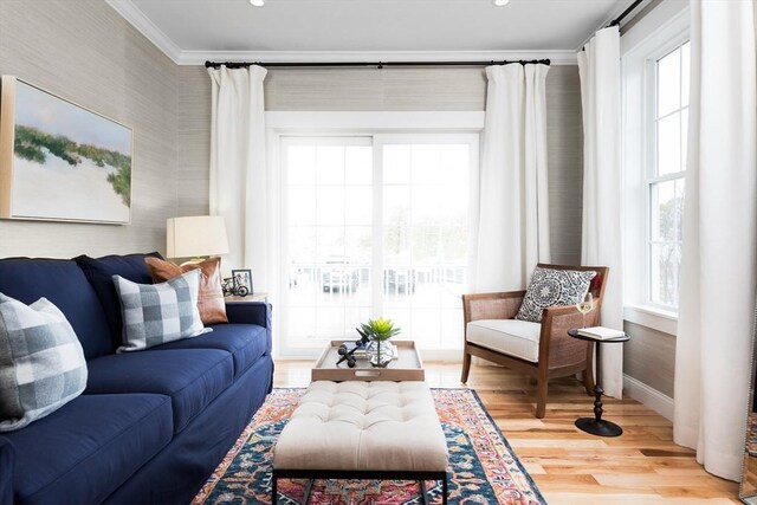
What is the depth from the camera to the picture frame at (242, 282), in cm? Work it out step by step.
Edges: (246, 268), (246, 294)
Physical size across the view ≈ 21.5 cm
Size in pixels = 294 − 268 = 26 px
Focal length ≈ 440 px
Distance from the camera = focal length × physical size / size in pixels = 440 × 21.5 / 26 = 363.8 cm
